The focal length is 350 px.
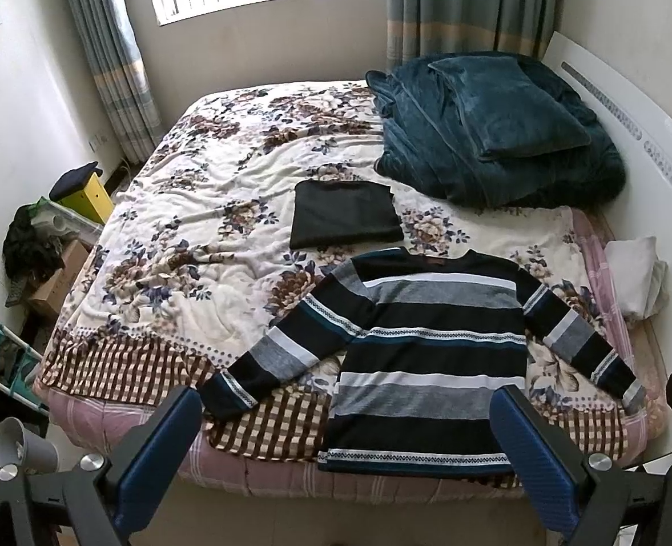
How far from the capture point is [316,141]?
1.228m

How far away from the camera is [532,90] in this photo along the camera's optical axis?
0.947 m

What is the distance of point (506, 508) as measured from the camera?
2.713 ft

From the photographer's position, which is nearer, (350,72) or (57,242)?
(57,242)

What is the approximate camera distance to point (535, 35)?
1301 millimetres

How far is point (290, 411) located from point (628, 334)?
0.870 meters

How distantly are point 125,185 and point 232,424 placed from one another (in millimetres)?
2024

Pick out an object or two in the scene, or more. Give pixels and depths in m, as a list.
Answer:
- striped sweater (426, 347): 0.711 m

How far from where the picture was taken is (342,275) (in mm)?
846

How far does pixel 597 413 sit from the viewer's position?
1.899 feet

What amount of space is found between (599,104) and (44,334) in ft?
8.814

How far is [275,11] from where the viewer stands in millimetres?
1480

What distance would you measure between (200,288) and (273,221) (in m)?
0.287

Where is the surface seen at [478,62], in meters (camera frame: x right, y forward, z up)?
(0.563, 1.145, 0.852)

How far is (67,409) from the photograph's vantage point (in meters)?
0.658

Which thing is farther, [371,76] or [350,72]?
[350,72]

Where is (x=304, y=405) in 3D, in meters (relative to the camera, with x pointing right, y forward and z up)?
(-0.065, 0.671, -0.265)
